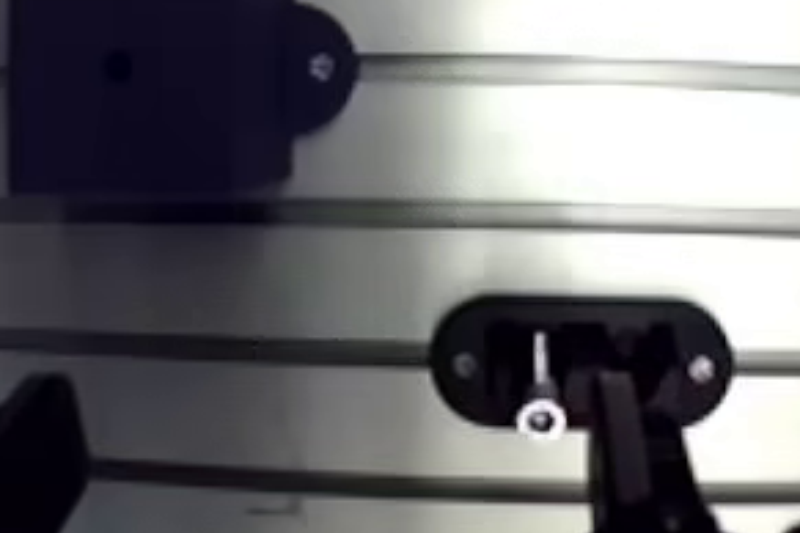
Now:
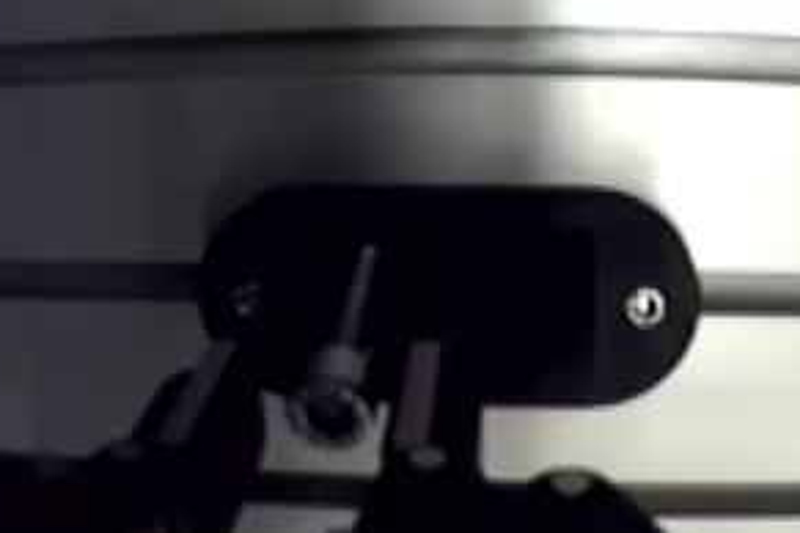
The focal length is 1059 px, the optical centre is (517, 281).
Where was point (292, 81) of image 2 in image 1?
[490, 232]
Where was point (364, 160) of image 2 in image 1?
[532, 282]
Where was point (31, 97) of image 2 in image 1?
[312, 234]
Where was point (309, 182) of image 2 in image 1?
[497, 294]
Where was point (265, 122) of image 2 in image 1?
[471, 257]
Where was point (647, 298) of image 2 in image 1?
[702, 364]
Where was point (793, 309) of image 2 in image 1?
[787, 372]
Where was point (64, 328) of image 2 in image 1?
[322, 385]
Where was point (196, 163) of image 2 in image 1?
[425, 281]
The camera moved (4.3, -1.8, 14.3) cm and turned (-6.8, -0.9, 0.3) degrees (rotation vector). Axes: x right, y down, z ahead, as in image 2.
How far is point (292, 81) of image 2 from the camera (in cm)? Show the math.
Match in image 1: (490, 232)
Lens distortion: small
Without the rotation = (490, 232) rotated by (6.8, 0.9, -0.3) degrees = (506, 105)
Parallax in x = 506 - 292 = 214 px
Pixels from centre = 506 - 517 = -11 px
Depth = (focal length * move right - pixels from centre * move ahead) / parallax = (1059 * 4.3 - (-11) * 14.3) / 214 = (4553.7 - (-157.3)) / 214 = 4711 / 214 = 22.0 cm
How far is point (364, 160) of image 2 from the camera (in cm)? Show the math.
Match in image 1: (532, 282)
Lens distortion: small
Without the rotation = (532, 282) rotated by (6.8, 0.9, -0.3) degrees = (548, 156)
Parallax in x = 548 - 364 = 184 px
Pixels from centre = 548 - 517 = 31 px
Depth = (focal length * move right - pixels from centre * move ahead) / parallax = (1059 * 4.3 - 31 * 14.3) / 184 = (4553.7 - 443.3) / 184 = 4110.4 / 184 = 22.3 cm
